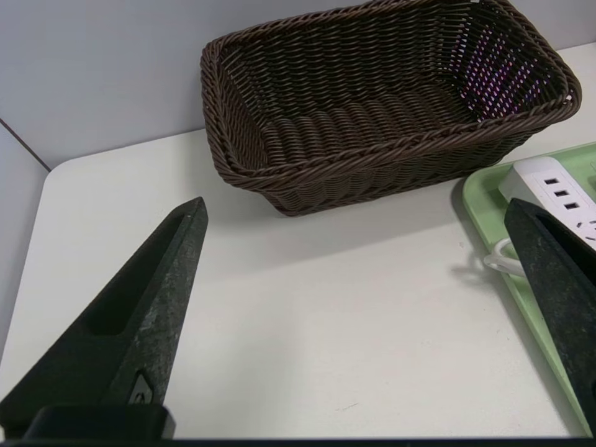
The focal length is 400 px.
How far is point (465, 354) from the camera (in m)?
0.301
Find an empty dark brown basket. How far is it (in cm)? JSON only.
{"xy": [387, 105], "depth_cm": 45.1}
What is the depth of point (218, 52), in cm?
38.1
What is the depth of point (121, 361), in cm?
6.7
